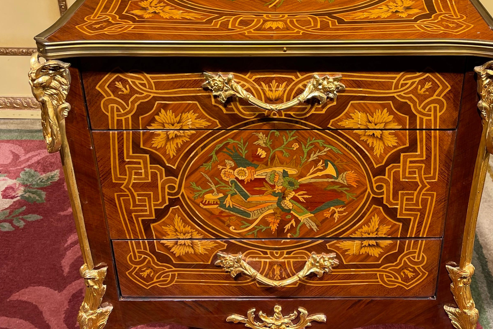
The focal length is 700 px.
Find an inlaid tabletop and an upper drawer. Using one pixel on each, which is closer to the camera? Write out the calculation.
Inlaid tabletop: pixel (276, 3), depth ≈ 85.6 cm
Upper drawer: pixel (274, 89), depth ≈ 77.0 cm
Compare the depths: 77.0 < 85.6
Closer to the camera: upper drawer
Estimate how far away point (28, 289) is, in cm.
127.7
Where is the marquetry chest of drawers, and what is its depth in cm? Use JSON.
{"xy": [276, 149], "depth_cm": 80.1}
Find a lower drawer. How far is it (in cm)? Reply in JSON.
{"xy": [279, 269], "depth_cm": 86.9}
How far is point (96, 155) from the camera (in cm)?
80.0
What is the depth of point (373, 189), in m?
0.82
